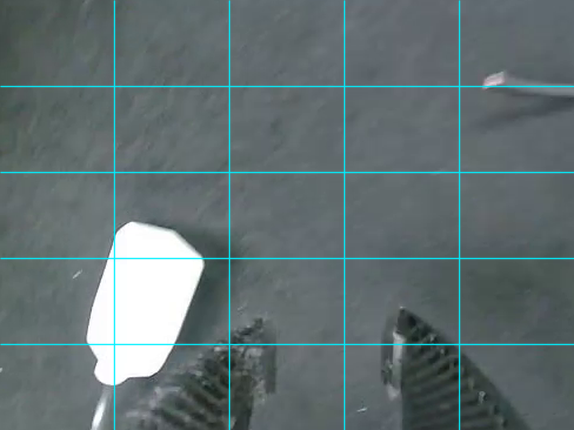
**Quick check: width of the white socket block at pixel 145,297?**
I'd say 0.034 meters.

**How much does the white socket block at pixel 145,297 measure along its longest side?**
around 0.067 meters

